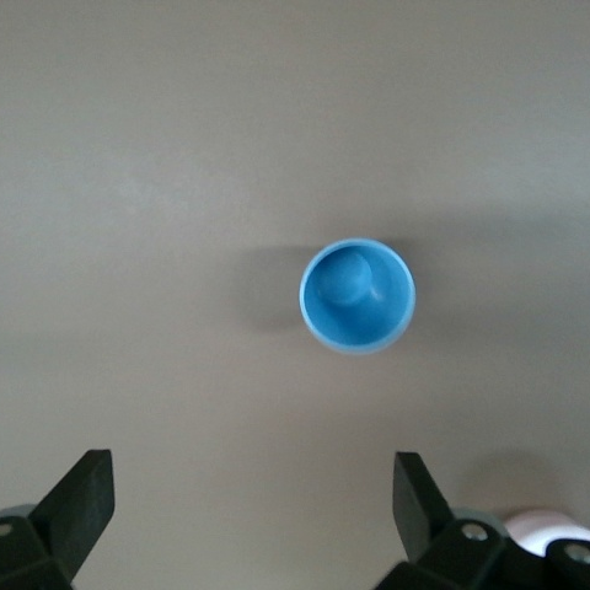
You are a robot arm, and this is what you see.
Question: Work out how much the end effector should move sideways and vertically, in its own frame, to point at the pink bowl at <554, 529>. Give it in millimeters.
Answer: 271 millimeters to the right, 183 millimeters down

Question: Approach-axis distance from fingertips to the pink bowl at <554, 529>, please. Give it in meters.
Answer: 0.27 meters

